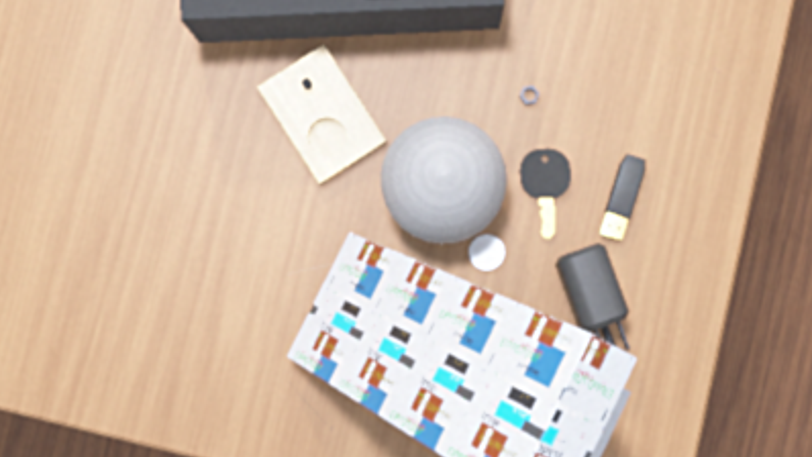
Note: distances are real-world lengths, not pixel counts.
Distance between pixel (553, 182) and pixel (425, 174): 9.4 cm
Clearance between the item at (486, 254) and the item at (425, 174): 1.3 cm
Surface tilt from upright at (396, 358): 35 degrees
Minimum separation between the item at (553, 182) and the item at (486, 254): 2.2 cm
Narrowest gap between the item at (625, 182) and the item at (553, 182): 2.2 cm
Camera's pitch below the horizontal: 86 degrees
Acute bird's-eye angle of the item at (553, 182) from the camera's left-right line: 89 degrees
